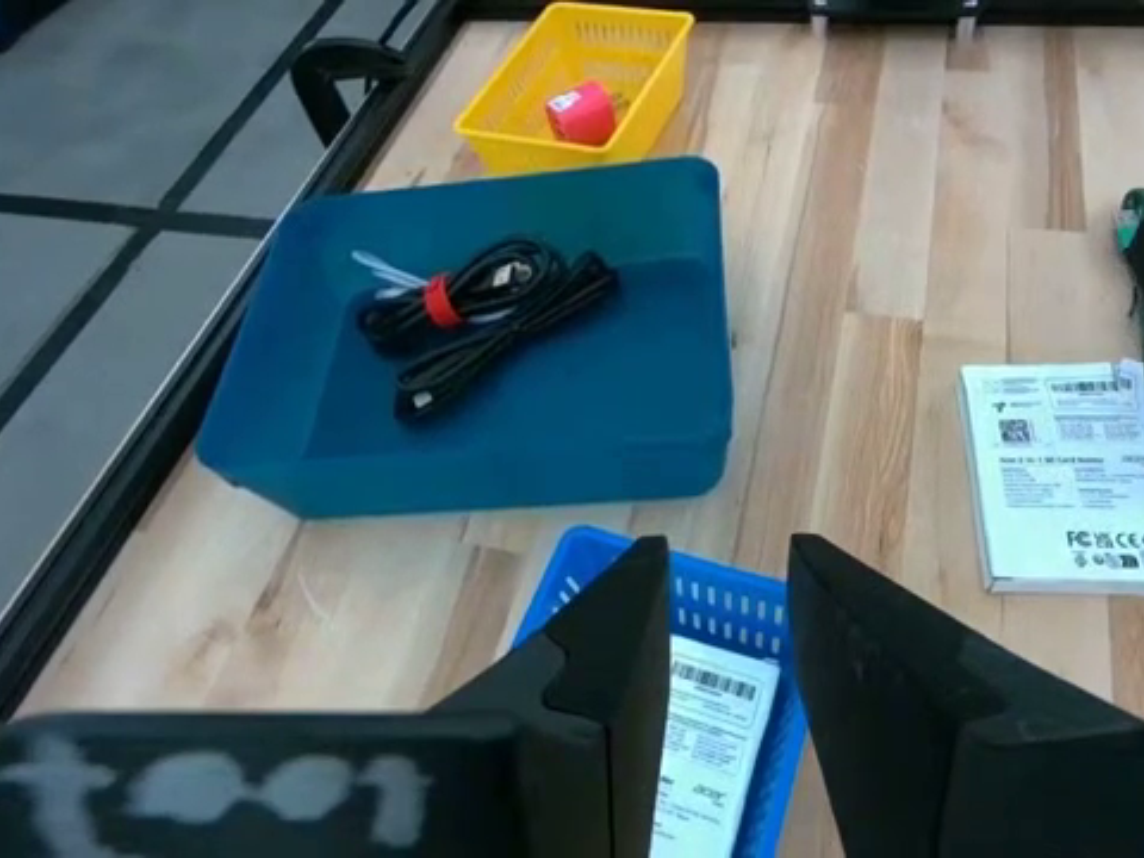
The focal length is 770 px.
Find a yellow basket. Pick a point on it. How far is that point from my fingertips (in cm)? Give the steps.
Where the fingertips would meet: pixel (737, 572), depth ≈ 11.0 cm
Yellow basket: pixel (508, 108), depth ≈ 53.1 cm
Ahead = object depth - fingertip depth = 53.1 - 11.0 = 42.1 cm
Right of the fingertips ≈ -11.9 cm
Down from the fingertips ≈ -24.6 cm
Distance = sqrt(ahead^2 + right^2 + down^2) = sqrt(42.1^2 + (-11.9)^2 + (-24.6)^2) = 50.2 cm
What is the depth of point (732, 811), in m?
0.276
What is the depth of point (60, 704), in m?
0.369
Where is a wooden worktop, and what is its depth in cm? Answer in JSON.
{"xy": [852, 287], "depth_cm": 45.4}
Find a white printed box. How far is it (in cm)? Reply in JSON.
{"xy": [1080, 473], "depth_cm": 35.4}
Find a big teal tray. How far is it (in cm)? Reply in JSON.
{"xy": [318, 418], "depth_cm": 44.7}
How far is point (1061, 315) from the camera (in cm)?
42.4
